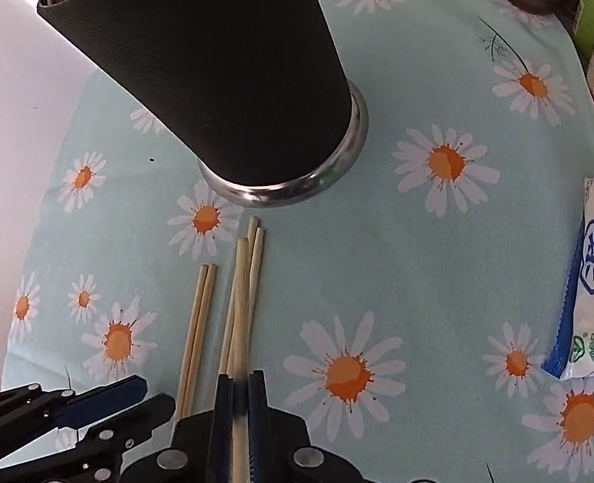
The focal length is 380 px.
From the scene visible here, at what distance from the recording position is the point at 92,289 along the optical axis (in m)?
0.256

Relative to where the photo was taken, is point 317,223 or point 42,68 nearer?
point 317,223

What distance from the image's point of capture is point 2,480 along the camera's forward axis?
9.5 cm

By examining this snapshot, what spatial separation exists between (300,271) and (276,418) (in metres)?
0.125

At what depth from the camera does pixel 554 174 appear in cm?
18.7

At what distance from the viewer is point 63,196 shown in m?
0.302

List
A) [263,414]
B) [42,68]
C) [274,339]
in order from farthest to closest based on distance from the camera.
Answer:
[42,68], [274,339], [263,414]

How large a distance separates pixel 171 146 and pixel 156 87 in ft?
0.457

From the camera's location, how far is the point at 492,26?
9.14 inches

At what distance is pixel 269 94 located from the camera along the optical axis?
160 millimetres

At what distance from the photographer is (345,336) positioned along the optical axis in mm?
194

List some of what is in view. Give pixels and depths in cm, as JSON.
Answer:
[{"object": "black utensil holder", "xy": [216, 53], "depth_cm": 12.9}]

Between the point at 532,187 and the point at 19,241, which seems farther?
the point at 19,241

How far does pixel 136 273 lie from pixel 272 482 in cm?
21.0

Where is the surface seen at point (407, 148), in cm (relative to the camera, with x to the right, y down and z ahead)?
(6.7, -5.7, 21.9)

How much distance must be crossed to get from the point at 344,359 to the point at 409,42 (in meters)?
0.225

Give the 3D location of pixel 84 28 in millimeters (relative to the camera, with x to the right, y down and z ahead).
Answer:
(-72, -82, 108)

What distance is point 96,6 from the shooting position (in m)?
0.096
